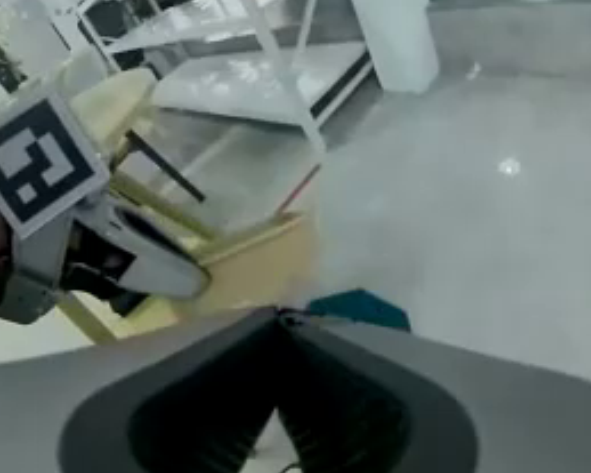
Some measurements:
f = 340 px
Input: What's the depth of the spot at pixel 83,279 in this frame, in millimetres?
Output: 254 millimetres.
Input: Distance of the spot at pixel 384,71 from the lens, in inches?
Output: Estimated at 54.0 inches.
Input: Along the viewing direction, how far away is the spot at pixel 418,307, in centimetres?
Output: It's 87.0 centimetres away.
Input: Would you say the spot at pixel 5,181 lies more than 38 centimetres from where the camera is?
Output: nope
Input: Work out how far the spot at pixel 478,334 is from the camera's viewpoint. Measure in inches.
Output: It's roughly 30.3 inches from the lens.
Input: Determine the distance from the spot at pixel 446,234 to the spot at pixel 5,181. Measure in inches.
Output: 38.7 inches or so.
